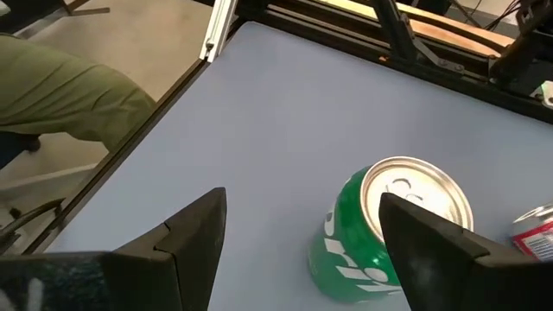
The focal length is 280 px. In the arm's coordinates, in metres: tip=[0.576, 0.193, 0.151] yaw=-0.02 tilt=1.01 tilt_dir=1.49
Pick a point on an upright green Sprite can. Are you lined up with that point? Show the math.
Upright green Sprite can: at (361, 238)
Where the gripper would land if lowered vertically: (276, 285)
Error right in the picture ≈ 0.031 m
Error up in the picture ≈ -0.002 m
Picture right, in the arm's axes = (cos(yaw), sin(yaw)) = (cos(-0.02), sin(-0.02)) = (1.000, -0.020)
Picture up, in the arm's axes = (-sin(yaw), cos(yaw)) = (0.020, 1.000)
Move = error right * picture right + error up * picture up = 0.031 * (1.000, -0.020) + (-0.002) * (0.020, 1.000) = (0.031, -0.003) m
Goal = tip + move = (0.576, 0.193) + (0.031, -0.003) = (0.607, 0.190) m
Length of the move = sqrt(0.031^2 + (-0.003)^2) = 0.031 m
Lined up (within 0.02 m)? 0.031 >= 0.02, so no
